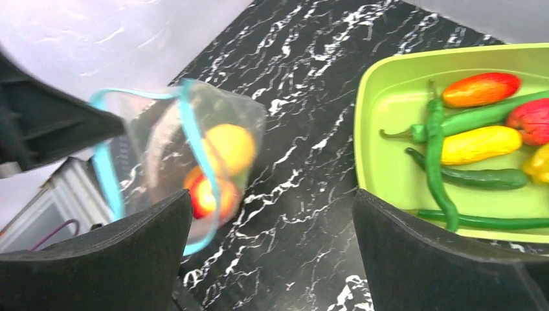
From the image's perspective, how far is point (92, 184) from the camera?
61.5cm

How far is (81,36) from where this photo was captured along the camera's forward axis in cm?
51.5

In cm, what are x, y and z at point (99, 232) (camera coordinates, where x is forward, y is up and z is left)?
(8.9, -2.3, 5.6)

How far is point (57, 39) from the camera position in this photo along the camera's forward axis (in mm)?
492

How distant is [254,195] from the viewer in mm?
511

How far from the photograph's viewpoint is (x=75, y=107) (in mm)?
223

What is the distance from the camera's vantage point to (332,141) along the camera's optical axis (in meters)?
0.512

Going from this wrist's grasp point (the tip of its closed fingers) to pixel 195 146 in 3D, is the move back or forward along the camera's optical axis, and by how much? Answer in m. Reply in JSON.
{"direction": "forward", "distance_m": 0.104}

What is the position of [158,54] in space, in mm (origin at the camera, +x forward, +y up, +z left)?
(640, 239, 267)

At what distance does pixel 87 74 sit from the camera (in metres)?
0.561

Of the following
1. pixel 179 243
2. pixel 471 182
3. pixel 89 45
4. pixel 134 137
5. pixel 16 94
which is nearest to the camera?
pixel 179 243

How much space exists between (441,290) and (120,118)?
0.270m

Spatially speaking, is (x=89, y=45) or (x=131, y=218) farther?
(x=89, y=45)

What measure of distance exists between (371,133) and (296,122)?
0.140m

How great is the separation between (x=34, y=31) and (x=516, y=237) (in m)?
0.764

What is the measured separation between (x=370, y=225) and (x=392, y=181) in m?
0.370

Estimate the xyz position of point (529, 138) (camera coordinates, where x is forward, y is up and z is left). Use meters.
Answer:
(0.397, 0.028, -0.364)

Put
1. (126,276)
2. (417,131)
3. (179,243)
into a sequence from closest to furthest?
(126,276) < (179,243) < (417,131)

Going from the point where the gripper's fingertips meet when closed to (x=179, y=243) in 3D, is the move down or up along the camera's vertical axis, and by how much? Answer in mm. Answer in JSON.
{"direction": "down", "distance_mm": 20}

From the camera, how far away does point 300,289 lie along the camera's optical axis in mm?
437

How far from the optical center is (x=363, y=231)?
129 mm

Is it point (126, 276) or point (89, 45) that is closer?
point (126, 276)

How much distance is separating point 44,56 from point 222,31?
361 mm

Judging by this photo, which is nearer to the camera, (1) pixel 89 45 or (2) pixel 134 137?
(2) pixel 134 137

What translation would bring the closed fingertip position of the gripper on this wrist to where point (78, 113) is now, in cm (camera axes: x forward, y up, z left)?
(7.6, 5.5, 15.8)

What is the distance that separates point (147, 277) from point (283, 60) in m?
0.569

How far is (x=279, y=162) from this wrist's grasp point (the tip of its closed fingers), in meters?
0.373
